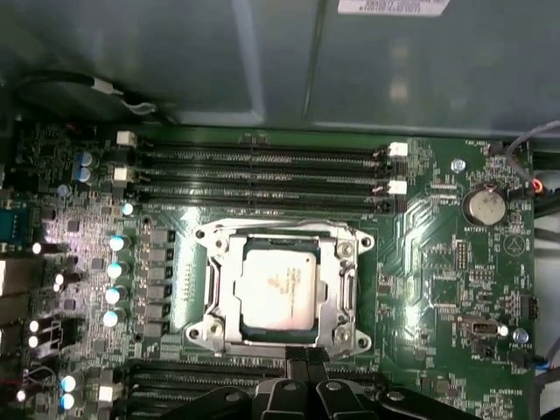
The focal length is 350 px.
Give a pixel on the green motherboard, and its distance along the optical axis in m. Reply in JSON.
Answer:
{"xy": [437, 263], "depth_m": 0.195}

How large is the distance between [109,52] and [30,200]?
117 mm

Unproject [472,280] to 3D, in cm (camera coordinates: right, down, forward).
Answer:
(10.9, 3.7, 19.4)

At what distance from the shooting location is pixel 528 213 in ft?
0.65

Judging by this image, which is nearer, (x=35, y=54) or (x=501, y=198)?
(x=35, y=54)

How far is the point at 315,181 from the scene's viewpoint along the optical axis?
0.649ft

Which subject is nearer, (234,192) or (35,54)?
(35,54)

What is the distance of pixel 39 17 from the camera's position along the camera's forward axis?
0.381 ft

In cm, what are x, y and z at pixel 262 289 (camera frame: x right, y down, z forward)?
(-0.9, 4.0, 18.8)

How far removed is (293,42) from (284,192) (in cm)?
9.3

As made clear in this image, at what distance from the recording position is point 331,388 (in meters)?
0.10

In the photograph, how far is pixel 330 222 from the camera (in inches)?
7.64

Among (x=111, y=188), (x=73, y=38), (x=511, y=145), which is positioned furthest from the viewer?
(x=111, y=188)

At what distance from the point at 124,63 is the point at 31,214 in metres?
0.12

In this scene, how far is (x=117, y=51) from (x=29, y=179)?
0.360 feet

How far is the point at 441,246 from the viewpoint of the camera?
0.644 ft

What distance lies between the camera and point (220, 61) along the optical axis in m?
0.14

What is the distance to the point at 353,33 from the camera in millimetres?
111
